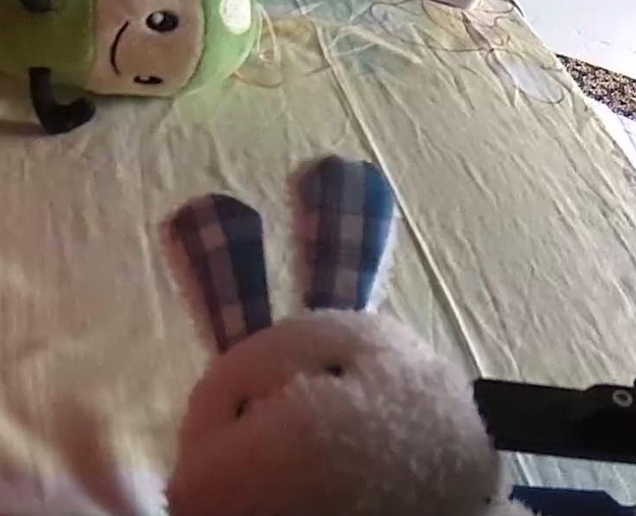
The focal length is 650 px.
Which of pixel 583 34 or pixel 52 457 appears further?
pixel 583 34

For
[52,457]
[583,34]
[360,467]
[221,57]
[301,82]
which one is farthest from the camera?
[583,34]

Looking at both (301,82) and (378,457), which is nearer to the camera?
(378,457)

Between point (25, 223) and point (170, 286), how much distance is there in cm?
6.9

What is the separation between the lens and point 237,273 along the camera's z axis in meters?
0.151

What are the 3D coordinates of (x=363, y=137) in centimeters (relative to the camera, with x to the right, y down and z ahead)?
(2.4, -6.6, 35.0)

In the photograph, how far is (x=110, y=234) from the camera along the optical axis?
257 mm

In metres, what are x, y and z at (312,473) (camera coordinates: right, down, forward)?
(-0.001, 0.037, 0.108)

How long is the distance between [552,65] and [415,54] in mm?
148

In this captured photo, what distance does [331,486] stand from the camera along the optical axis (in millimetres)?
107

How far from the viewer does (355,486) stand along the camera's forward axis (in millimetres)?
107

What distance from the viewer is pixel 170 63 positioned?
0.946 ft

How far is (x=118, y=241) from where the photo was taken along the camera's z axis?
0.257 metres

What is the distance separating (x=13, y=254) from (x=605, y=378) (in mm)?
273

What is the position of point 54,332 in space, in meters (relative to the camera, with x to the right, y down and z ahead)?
(-0.096, 0.024, 0.222)

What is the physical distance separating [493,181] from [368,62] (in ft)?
0.378

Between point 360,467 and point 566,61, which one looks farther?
point 566,61

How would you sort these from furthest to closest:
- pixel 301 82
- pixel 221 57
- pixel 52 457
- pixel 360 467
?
pixel 301 82
pixel 221 57
pixel 52 457
pixel 360 467

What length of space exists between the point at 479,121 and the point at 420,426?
323 mm

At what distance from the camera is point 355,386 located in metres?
0.117

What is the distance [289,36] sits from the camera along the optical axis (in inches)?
15.70

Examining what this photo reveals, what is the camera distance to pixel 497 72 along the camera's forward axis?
0.458 m

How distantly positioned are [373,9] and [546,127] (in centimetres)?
15.4
